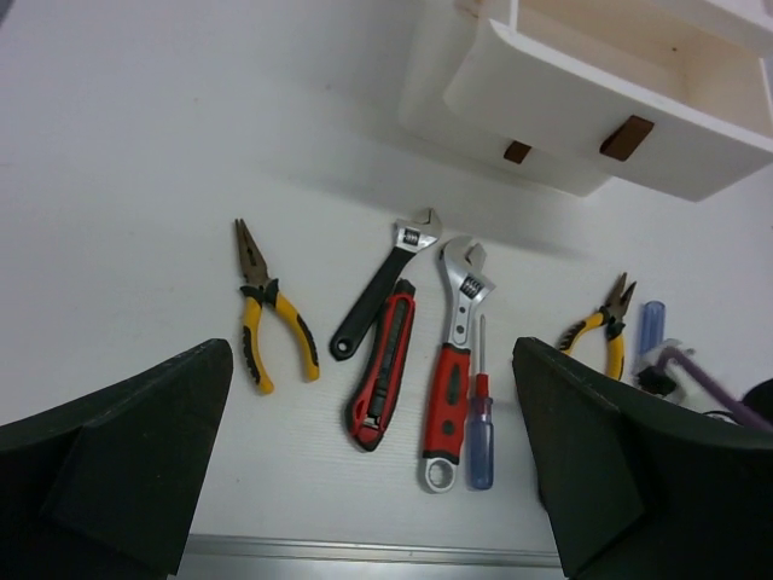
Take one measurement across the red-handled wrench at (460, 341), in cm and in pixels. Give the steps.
Actual size ≈ 24.9 cm
Edges: (447, 489), (470, 237)
Size in the image = √((470 - 447)² + (489 - 237)²) = 253 px
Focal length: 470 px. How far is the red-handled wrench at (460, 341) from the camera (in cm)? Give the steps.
Depth = focal length × actual size / size in the image = 470 × 24.9 / 253 = 46.3 cm
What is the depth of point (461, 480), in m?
0.417
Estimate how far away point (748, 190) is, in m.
0.697
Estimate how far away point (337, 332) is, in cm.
42.2
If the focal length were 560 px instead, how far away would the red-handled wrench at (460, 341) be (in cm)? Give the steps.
Depth = focal length × actual size / size in the image = 560 × 24.9 / 253 = 55.1 cm
